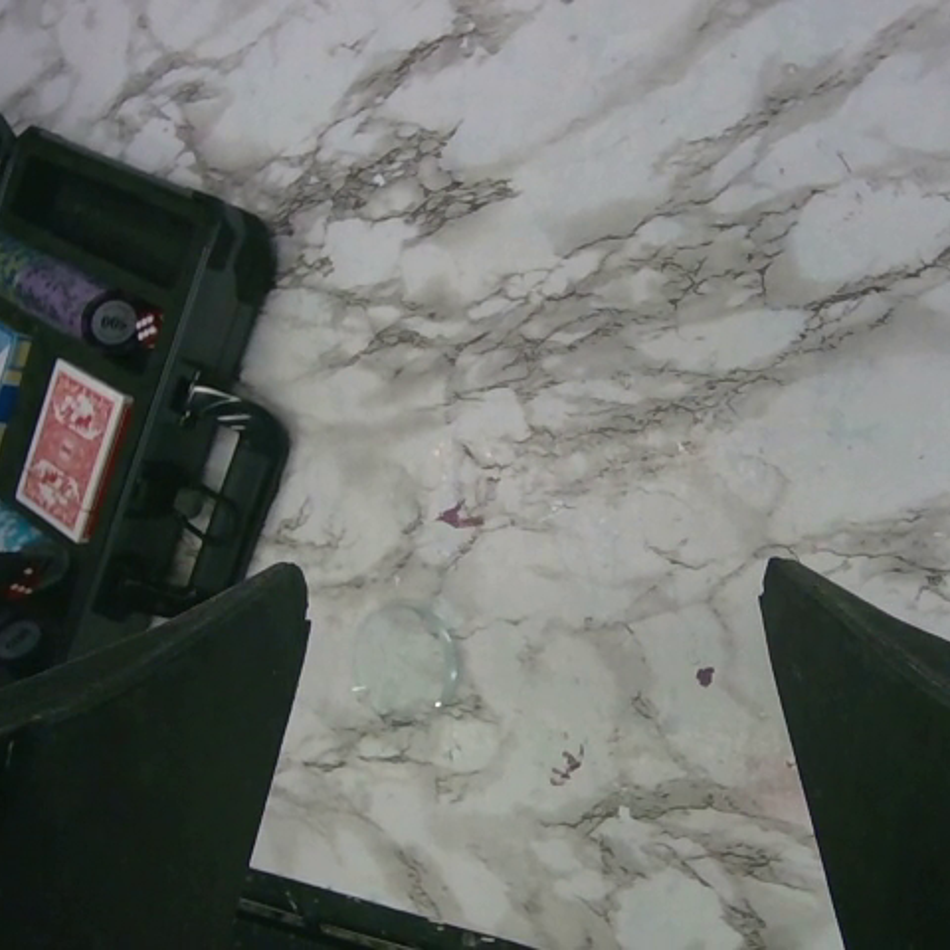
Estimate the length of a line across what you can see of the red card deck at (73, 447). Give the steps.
Real size ≈ 9.0 cm
Opposite edges: (51, 523), (94, 379)
Size in the image = sqrt((94 - 51)^2 + (523 - 379)^2) = 150 px
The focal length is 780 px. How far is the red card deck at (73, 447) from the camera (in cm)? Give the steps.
Distance from the camera = focal length * real size / size in the image = 780 * 9.0 / 150 = 46.8 cm
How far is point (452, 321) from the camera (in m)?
0.412
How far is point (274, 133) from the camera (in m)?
0.474
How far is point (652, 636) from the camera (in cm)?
35.8
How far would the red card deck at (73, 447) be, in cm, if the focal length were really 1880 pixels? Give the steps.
Distance from the camera = focal length * real size / size in the image = 1880 * 9.0 / 150 = 112.8 cm
